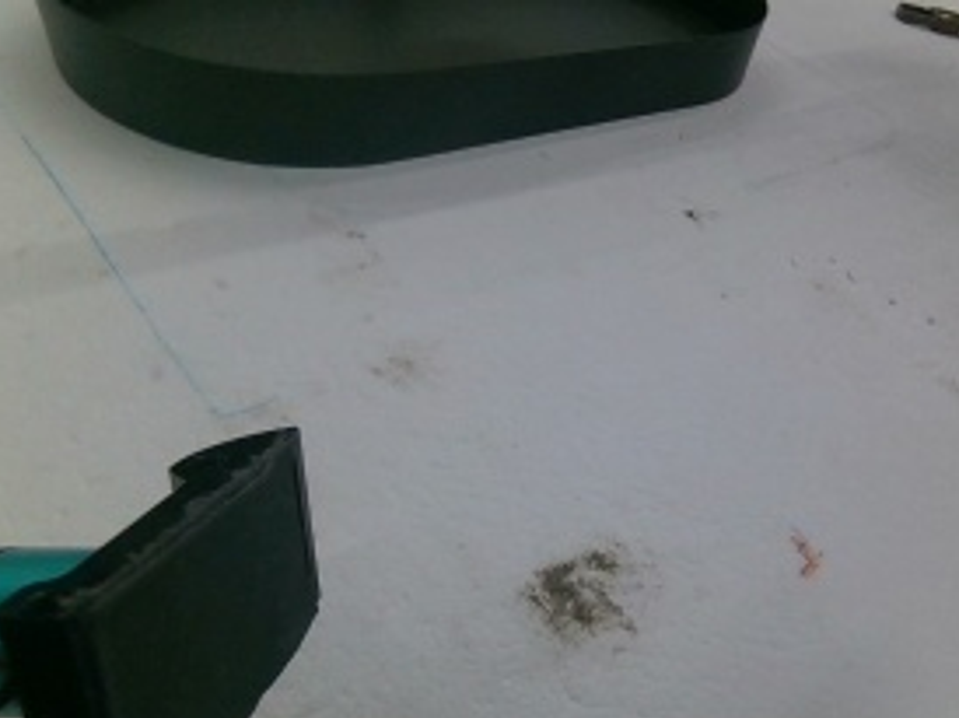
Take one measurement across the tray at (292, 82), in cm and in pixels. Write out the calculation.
Real size ≈ 25.8 cm
Edge pixels: (68, 82), (740, 82)
Size in the image = 740 - 68 = 672 px
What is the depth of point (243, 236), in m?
0.218
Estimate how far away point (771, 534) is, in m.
0.186
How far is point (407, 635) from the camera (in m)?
0.148
